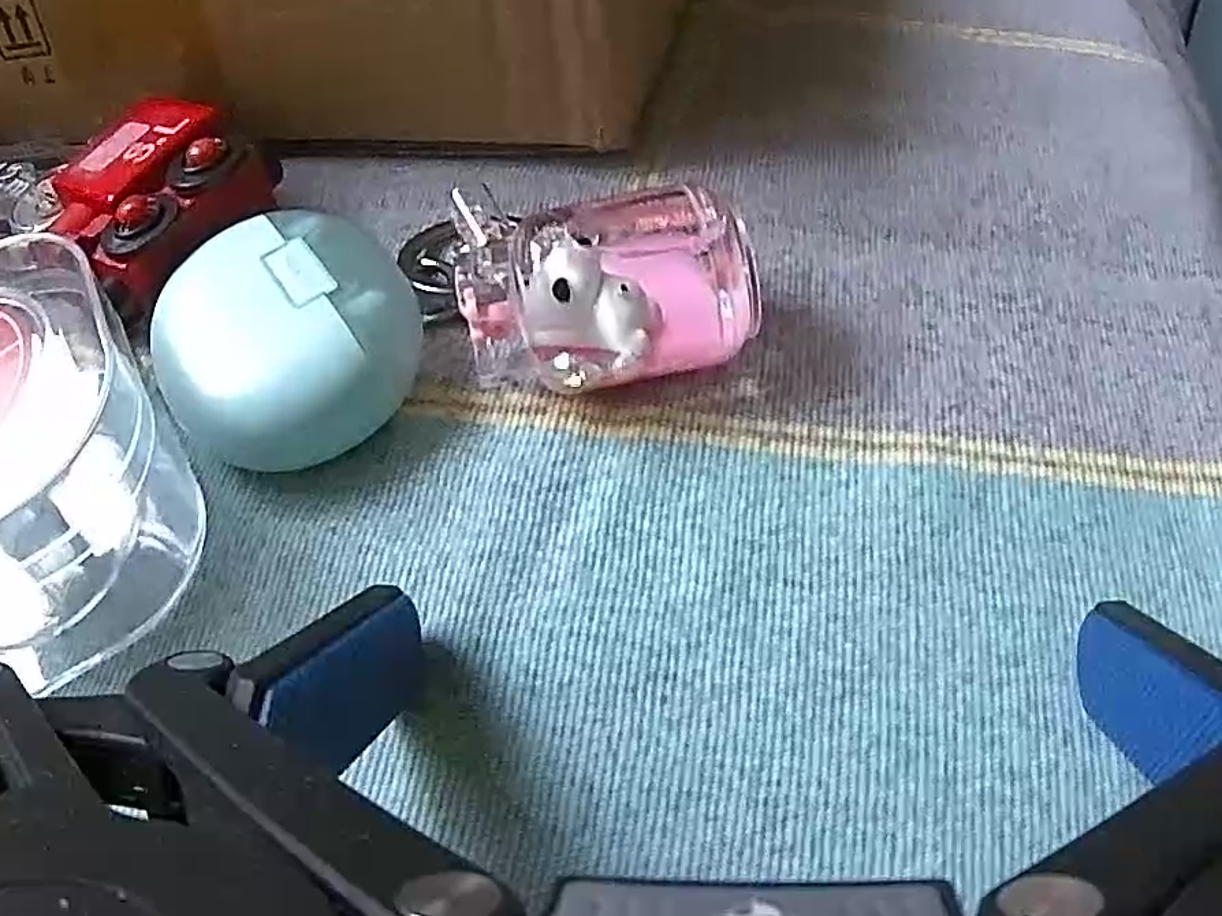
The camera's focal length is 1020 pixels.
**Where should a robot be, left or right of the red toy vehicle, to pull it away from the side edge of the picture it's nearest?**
right

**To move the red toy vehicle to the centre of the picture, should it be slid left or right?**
right

